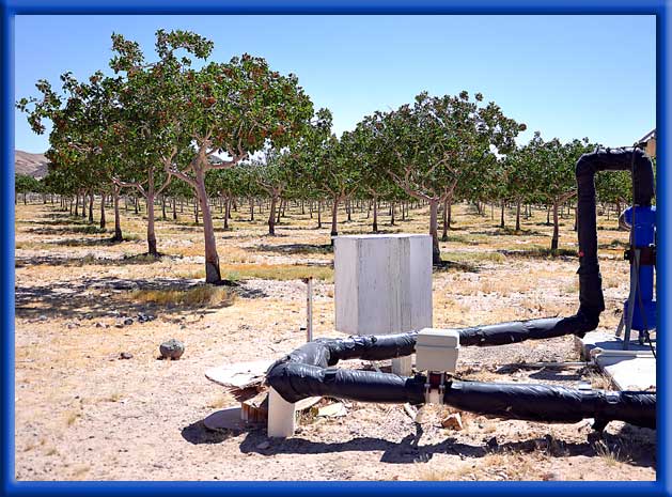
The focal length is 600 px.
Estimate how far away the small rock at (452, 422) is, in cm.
740.6
